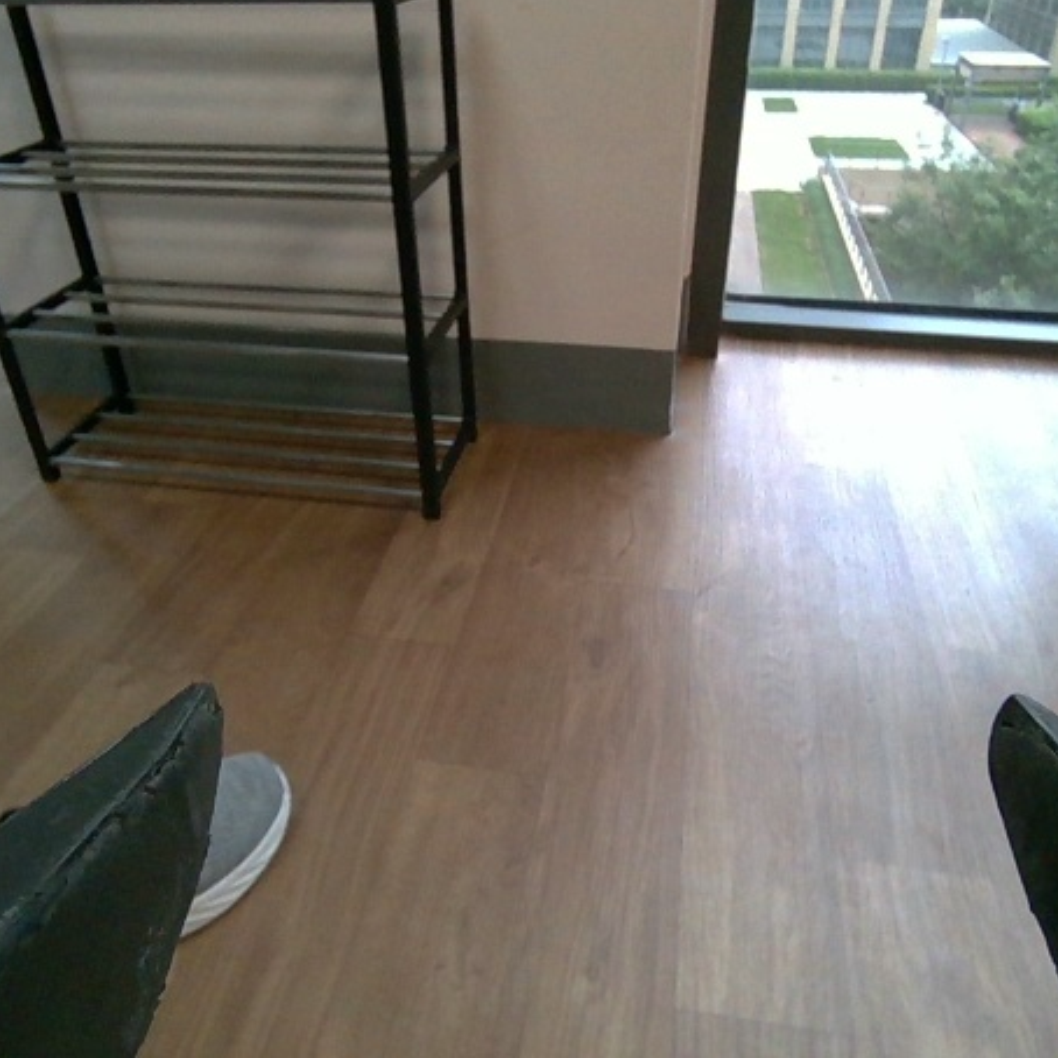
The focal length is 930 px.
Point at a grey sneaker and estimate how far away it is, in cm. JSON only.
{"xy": [255, 800], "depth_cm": 70.1}
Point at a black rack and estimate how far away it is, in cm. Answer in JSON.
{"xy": [154, 439], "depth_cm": 120.2}
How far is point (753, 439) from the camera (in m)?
1.199
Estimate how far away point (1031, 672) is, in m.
0.826
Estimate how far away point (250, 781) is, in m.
0.716
